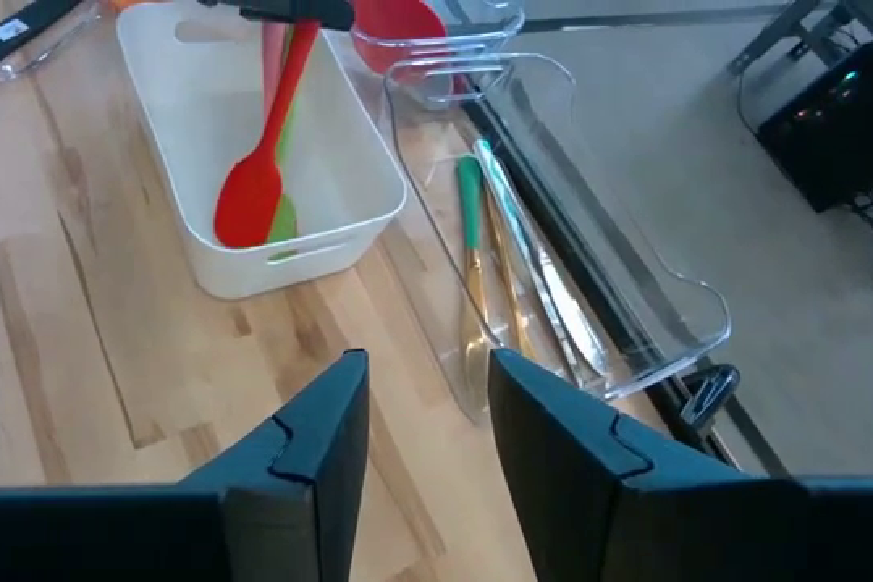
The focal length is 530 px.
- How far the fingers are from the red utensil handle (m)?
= 0.272
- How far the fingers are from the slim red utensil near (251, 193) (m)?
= 0.267
